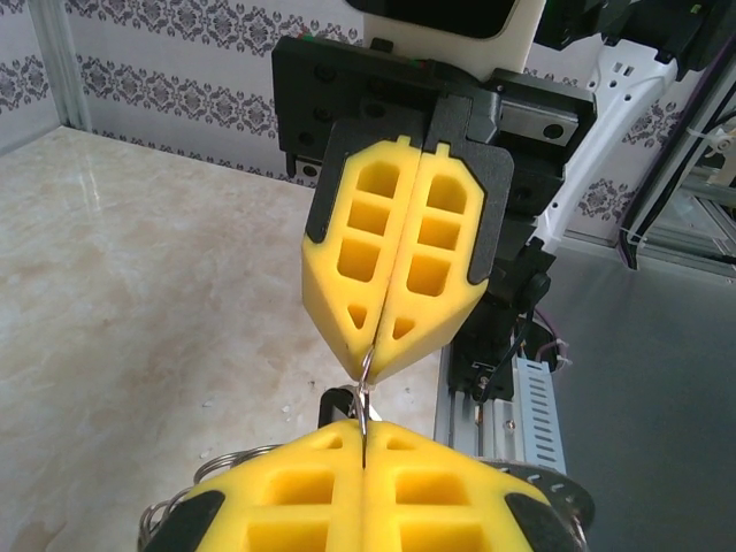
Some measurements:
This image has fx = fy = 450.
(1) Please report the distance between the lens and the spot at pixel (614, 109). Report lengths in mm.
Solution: Roughly 399 mm from the viewpoint.
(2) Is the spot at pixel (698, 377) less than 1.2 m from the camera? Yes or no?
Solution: Yes.
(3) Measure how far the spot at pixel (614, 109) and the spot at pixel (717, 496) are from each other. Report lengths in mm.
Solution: Straight line: 382 mm.
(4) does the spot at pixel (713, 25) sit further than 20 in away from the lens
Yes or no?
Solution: No.
